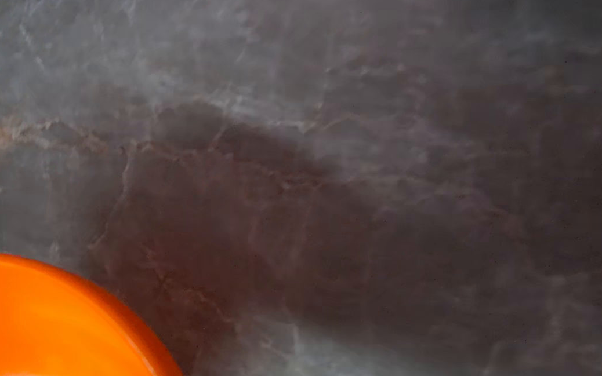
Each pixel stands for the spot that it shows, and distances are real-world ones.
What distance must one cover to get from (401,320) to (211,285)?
0.215ft

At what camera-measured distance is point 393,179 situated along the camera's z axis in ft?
0.468

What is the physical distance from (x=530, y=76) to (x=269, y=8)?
85 mm

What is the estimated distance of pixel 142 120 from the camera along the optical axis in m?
0.145

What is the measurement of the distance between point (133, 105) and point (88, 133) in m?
0.022

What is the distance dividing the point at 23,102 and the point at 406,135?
151 millimetres

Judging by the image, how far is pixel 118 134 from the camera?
0.144 meters

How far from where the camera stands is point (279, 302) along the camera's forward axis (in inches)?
5.52

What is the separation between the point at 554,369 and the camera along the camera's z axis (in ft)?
0.456

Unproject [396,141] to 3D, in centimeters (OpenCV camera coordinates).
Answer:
(2.9, -1.4, 14.3)

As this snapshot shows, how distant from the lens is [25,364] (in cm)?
9.5

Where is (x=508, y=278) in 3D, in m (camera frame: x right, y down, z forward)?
(0.062, 0.027, 0.141)

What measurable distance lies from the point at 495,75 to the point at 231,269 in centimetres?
10.3

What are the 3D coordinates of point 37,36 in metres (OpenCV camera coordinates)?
(-0.110, -0.060, 0.147)

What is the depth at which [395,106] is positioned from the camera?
0.144m

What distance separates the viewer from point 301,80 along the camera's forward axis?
145 mm

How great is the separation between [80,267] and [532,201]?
0.160 metres

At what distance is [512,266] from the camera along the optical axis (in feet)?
0.462
